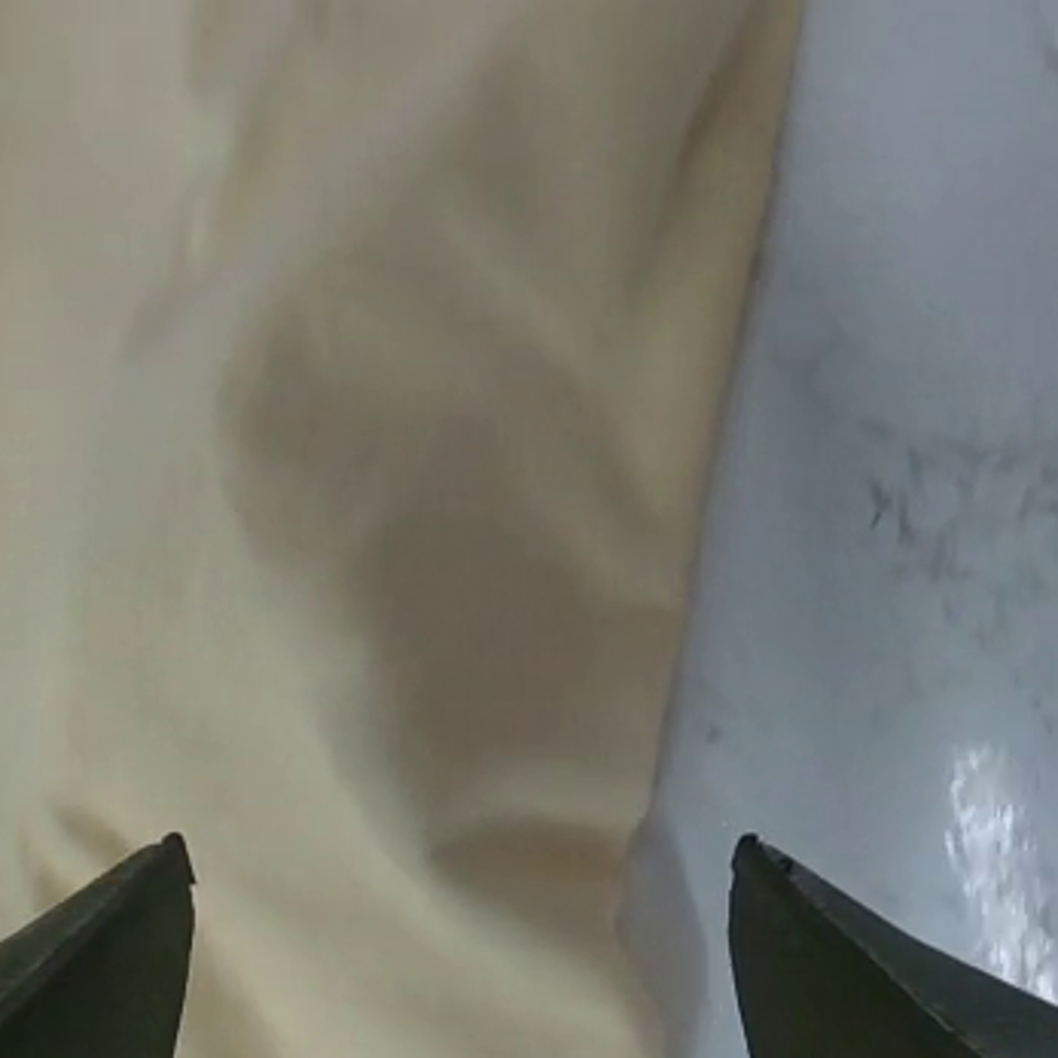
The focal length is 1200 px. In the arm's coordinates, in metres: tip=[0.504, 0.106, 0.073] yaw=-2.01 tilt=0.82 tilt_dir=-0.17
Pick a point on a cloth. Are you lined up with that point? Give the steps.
Cloth: at (89, 416)
Spot straight below the gripper: (548, 806)
Offset right in the picture ≈ -0.084 m
Offset up in the picture ≈ 0.069 m
Picture right, in the arm's axes = (cos(yaw), sin(yaw)) = (cos(-2.01), sin(-2.01)) = (-0.425, -0.905)
Picture up, in the arm's axes = (-sin(yaw), cos(yaw)) = (0.905, -0.425)
Move = offset right * picture right + offset up * picture up = -0.084 * (-0.425, -0.905) + 0.069 * (0.905, -0.425) = (0.098, 0.047) m
Target = tip + move = (0.504, 0.106) + (0.098, 0.047) = (0.602, 0.153) m
Length of the move = sqrt(0.098^2 + 0.047^2) = 0.109 m
Lined up (within 0.02 m)? 0.109 >= 0.02, so no
